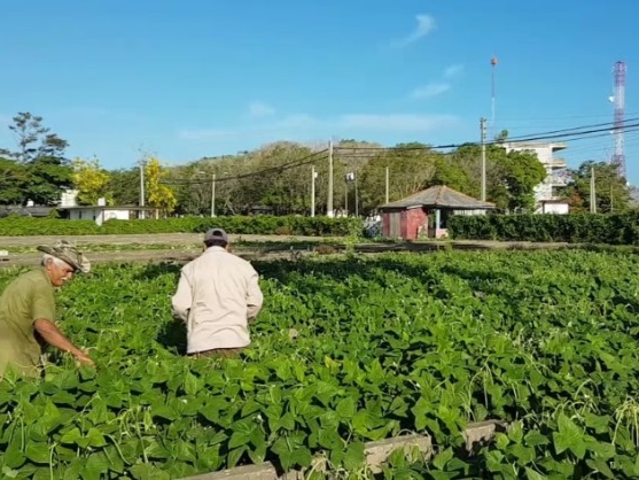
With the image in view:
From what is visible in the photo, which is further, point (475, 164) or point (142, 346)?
point (475, 164)

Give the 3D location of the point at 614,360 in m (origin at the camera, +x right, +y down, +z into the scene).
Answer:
(1.77, 0.72, 4.10)

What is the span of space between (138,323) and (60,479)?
12.9 feet

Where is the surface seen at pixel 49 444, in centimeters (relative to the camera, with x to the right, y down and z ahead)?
(-106, 80, 262)

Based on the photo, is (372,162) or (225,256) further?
(372,162)

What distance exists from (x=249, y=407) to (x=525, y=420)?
1395mm

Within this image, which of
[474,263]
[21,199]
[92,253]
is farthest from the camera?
[21,199]

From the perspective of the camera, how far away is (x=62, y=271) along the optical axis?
4.48 meters

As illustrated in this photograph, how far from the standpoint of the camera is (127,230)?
5860cm

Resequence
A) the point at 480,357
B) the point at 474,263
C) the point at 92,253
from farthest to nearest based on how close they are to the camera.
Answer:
the point at 92,253
the point at 474,263
the point at 480,357

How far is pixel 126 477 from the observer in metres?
2.65

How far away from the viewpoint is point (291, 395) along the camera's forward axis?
3123mm

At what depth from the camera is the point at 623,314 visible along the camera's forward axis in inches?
233

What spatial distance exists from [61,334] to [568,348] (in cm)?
321

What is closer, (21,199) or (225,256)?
(225,256)

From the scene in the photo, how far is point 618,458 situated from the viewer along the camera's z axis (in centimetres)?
256

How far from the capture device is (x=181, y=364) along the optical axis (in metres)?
3.79

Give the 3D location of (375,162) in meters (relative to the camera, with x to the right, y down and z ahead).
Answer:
(6.15, -8.48, 74.15)

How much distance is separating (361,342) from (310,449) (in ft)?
6.35

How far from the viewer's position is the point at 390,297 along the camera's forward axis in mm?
7225

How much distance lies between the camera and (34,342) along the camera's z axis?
14.7ft

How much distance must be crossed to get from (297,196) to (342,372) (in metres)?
74.1

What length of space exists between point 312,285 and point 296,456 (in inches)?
239
